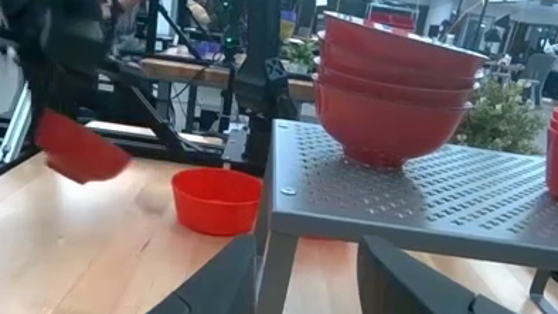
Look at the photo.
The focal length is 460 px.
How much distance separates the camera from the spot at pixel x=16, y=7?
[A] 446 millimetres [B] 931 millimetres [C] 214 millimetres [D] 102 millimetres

[A] 446 millimetres

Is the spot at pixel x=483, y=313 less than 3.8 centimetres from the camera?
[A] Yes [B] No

[B] No

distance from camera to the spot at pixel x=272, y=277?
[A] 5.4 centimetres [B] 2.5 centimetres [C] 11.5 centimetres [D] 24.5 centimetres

[D] 24.5 centimetres

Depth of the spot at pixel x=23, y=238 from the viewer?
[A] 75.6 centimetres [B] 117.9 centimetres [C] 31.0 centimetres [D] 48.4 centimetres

[D] 48.4 centimetres

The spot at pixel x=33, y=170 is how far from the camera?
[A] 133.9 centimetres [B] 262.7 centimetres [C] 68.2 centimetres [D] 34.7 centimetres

[C] 68.2 centimetres

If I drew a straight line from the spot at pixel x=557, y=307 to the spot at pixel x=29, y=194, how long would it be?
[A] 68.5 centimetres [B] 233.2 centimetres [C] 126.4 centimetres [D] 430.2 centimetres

[A] 68.5 centimetres

